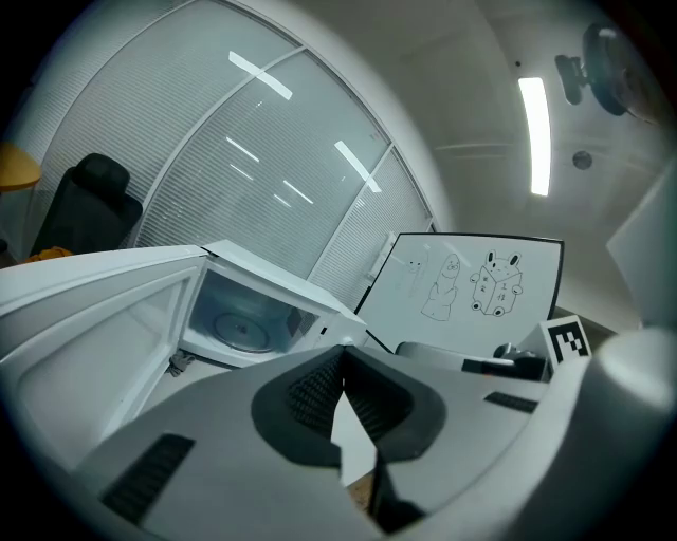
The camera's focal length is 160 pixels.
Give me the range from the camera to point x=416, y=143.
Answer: Depth: 1.44 m.
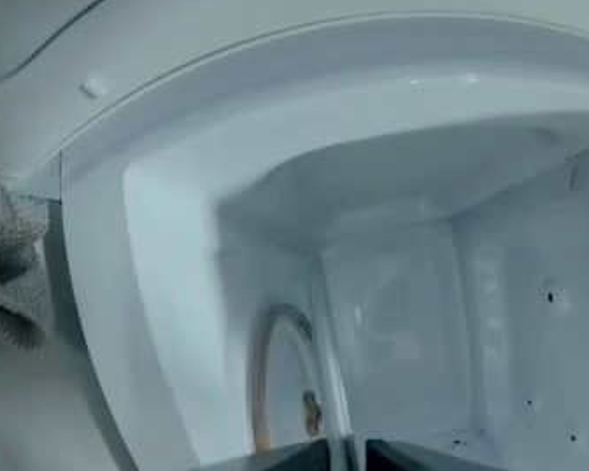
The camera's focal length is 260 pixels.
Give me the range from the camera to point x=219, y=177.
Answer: Depth: 0.09 m.
